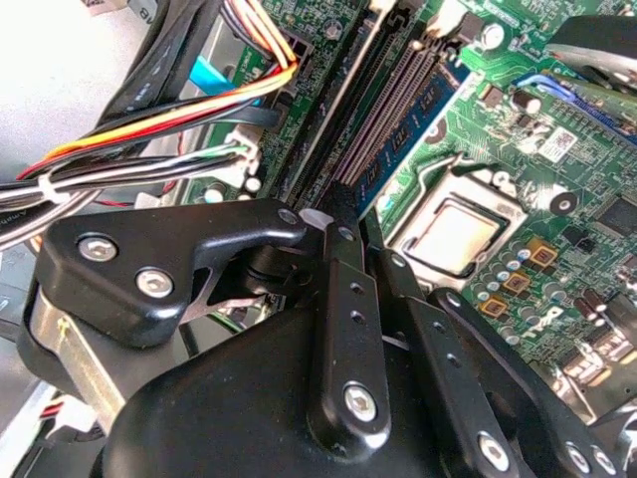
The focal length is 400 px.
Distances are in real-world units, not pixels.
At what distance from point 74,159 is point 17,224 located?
0.029 metres

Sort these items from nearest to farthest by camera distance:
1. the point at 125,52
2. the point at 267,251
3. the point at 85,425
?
the point at 267,251
the point at 85,425
the point at 125,52

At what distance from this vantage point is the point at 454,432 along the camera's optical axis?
70mm

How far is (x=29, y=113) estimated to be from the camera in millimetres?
172

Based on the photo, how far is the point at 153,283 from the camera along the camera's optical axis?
0.242 ft

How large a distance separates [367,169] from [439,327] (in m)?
0.084

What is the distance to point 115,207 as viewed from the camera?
19.5 centimetres

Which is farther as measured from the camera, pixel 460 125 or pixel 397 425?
pixel 460 125

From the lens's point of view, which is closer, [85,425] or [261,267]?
[261,267]

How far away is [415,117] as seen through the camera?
0.474 ft

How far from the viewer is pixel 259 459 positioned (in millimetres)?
57

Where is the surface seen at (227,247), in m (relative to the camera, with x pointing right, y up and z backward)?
(-0.022, -0.003, -0.099)

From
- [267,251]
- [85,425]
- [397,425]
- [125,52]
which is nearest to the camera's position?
[397,425]

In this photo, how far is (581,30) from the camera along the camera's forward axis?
109mm

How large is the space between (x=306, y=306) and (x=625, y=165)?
16.4 cm

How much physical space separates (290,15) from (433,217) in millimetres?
102

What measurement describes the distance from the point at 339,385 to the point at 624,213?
0.608 feet

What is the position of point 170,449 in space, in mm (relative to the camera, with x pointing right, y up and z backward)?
(-20, -29, -53)

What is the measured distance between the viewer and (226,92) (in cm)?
11.4

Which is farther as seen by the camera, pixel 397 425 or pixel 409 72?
pixel 409 72

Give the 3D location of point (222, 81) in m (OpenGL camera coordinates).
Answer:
(-0.028, 0.046, -0.117)

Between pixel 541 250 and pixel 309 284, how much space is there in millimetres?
135

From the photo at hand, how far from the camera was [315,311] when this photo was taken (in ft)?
0.304
